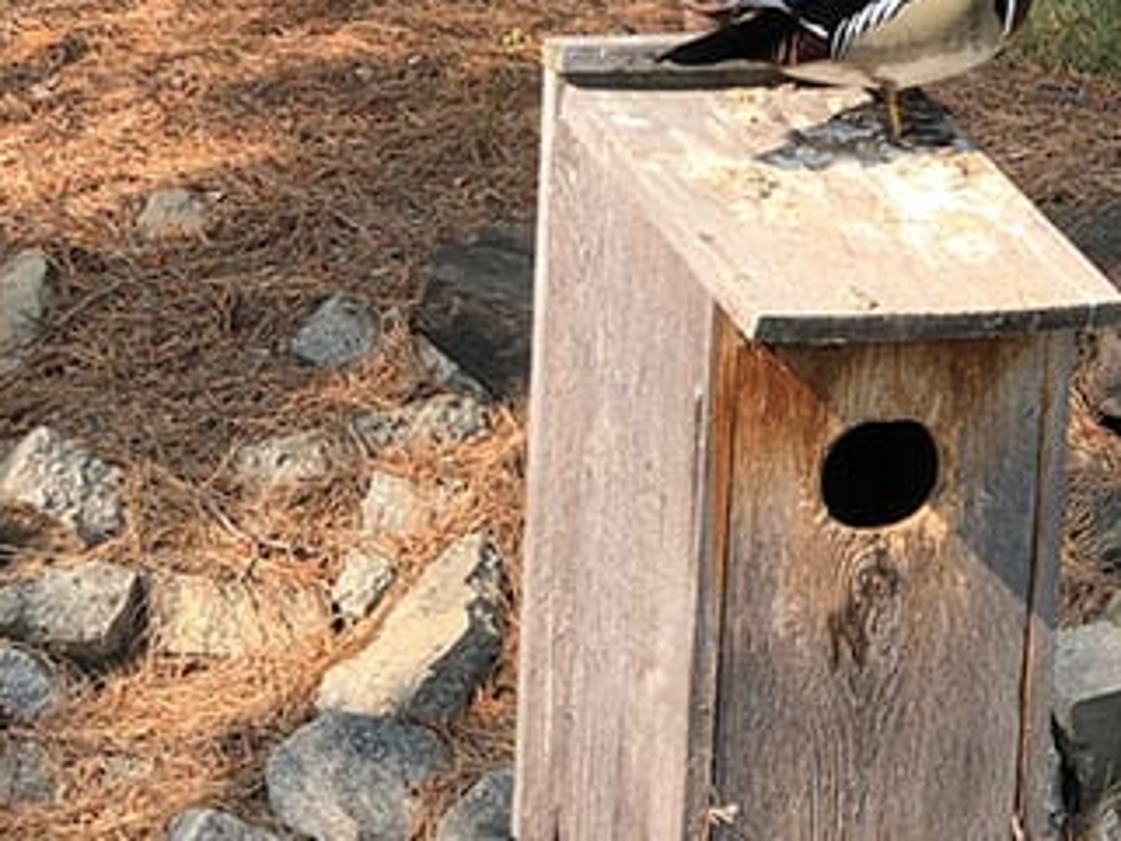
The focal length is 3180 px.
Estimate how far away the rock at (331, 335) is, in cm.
487.9
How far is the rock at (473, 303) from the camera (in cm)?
474.6
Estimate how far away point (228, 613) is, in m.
4.46
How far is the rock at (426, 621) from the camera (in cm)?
432.0
